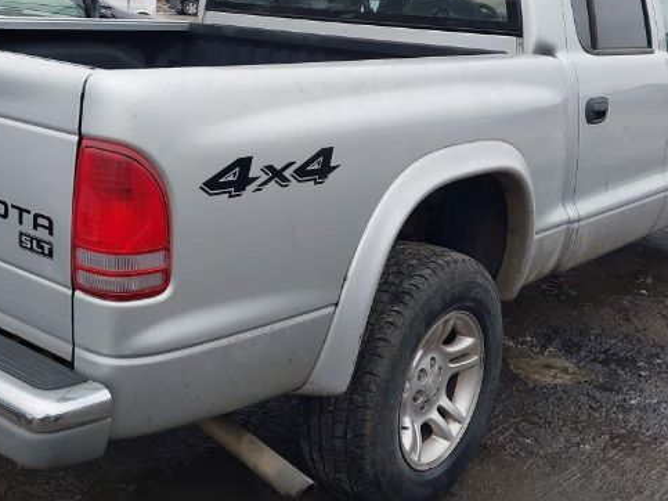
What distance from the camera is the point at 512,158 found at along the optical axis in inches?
118

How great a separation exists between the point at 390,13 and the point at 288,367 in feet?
5.93

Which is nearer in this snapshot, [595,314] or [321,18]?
[321,18]

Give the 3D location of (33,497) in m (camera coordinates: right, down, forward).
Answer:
(-0.94, 0.77, 2.89)

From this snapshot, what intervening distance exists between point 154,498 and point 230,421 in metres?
0.53

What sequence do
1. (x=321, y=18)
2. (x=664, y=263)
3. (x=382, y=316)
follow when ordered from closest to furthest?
(x=382, y=316), (x=321, y=18), (x=664, y=263)

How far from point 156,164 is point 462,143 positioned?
45.1 inches

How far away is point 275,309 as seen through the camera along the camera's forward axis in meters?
2.25

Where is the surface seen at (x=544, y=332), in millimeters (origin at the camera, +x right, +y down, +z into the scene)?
(995, 387, 4569)

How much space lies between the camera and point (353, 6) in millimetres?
3739

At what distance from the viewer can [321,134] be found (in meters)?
2.26

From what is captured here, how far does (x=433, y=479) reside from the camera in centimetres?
292

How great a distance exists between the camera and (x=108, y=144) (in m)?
1.87

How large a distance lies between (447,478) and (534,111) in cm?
121

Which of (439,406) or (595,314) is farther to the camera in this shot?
(595,314)

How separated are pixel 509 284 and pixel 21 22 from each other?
2.08 meters

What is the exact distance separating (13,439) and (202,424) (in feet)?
2.13

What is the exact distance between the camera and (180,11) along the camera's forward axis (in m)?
20.1

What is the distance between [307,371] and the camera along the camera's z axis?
2420 millimetres

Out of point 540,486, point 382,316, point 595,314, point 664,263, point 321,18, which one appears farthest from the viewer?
point 664,263

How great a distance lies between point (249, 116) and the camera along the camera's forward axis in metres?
2.10

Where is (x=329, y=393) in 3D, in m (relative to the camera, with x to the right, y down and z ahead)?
(-0.01, 0.37, 2.48)

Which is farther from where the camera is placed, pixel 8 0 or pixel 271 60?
pixel 8 0
